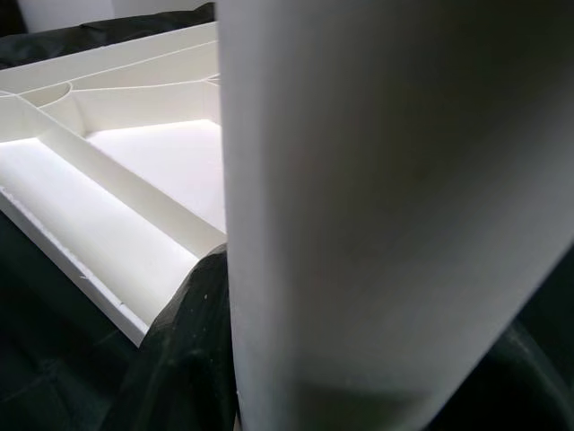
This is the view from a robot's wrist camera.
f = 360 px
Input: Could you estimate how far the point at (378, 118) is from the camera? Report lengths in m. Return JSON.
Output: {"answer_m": 0.04}
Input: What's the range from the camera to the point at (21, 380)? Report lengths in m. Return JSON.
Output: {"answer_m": 0.13}
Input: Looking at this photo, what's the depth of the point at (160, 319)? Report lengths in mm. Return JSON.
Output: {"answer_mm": 60}
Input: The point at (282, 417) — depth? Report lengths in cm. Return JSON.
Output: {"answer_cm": 6}
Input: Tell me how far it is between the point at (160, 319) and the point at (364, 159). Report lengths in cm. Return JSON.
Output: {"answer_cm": 4}
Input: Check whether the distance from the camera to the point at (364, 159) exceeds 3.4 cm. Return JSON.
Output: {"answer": true}
